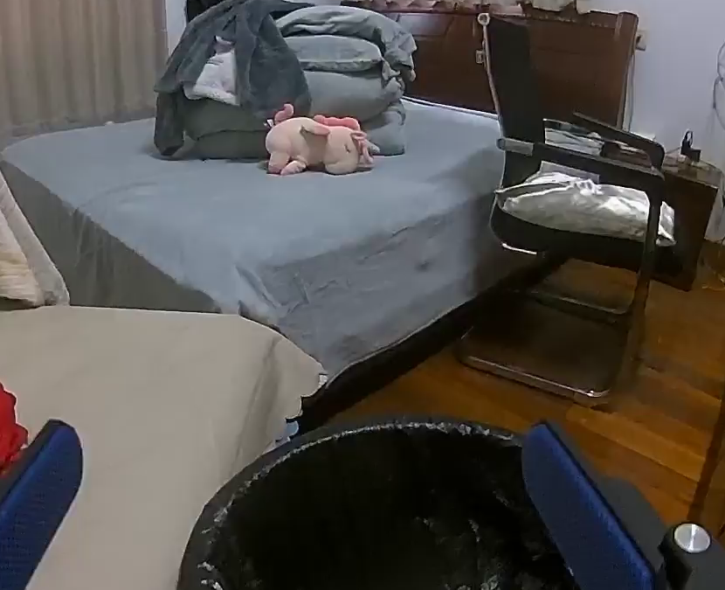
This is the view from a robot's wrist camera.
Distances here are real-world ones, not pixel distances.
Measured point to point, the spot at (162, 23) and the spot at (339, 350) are 8 feet apart.
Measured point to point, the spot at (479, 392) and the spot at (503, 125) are 2 feet apart.
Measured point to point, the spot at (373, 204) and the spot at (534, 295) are 3 feet apart.
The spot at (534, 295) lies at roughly 6 feet from the camera.
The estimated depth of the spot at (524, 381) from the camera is 5 feet.
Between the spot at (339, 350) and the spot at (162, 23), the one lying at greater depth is the spot at (162, 23).
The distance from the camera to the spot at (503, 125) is 4 feet.
